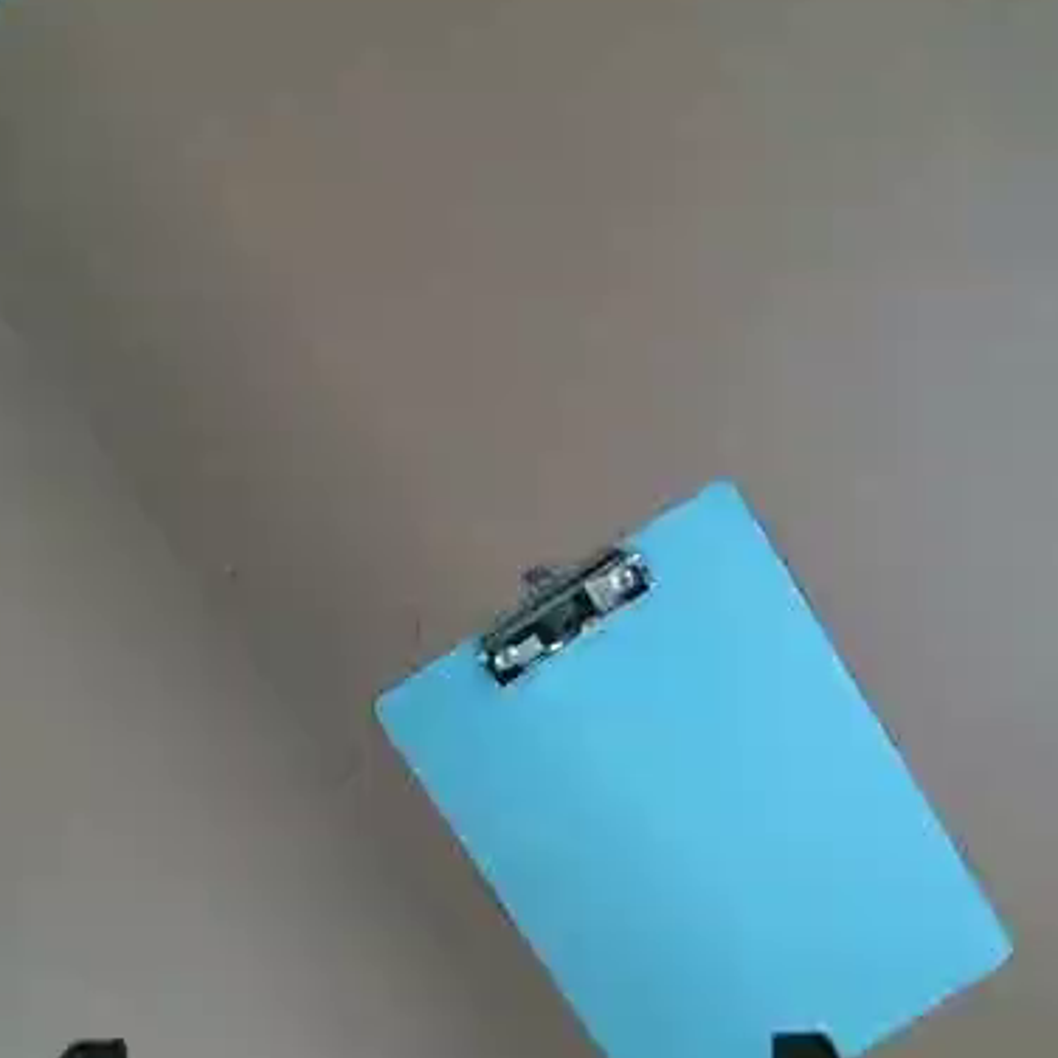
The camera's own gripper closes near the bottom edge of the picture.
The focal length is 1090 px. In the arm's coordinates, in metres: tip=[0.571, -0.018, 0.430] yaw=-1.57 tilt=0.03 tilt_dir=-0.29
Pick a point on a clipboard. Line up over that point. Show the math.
Clipboard: pixel (702, 828)
Where the gripper would land: (501, 693)
Gap right in the picture: about 0.107 m
Gap up in the picture: about -0.074 m
Picture right, in the arm's axes = (cos(yaw), sin(yaw)) = (cos(-1.57), sin(-1.57)) = (0.001, -1.000)
Picture up, in the arm's axes = (-sin(yaw), cos(yaw)) = (1.000, 0.001)
Move = gap right * picture right + gap up * picture up = 0.107 * (0.001, -1.000) + (-0.074) * (1.000, 0.001) = (-0.074, -0.107) m
Goal = tip + move = (0.571, -0.018) + (-0.074, -0.107) = (0.497, -0.125) m
Length of the move = sqrt((-0.074)^2 + (-0.107)^2) = 0.130 m
Lined up before the move (within 0.02 m)? 0.130 >= 0.02, so no
